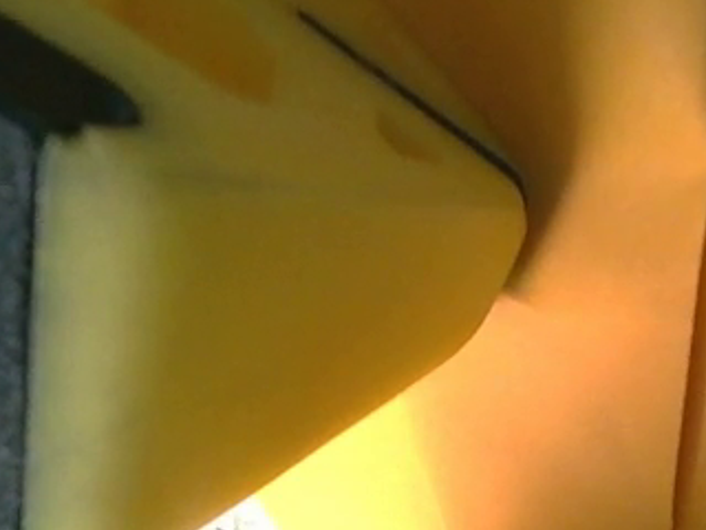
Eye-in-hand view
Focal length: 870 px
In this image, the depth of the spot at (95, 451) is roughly 44 millimeters.
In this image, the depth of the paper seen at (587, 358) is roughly 66 millimeters.
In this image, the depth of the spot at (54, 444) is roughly 43 millimeters.
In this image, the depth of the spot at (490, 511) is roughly 79 millimeters.
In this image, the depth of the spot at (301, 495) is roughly 100 millimeters.
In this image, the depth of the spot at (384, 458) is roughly 87 millimeters.
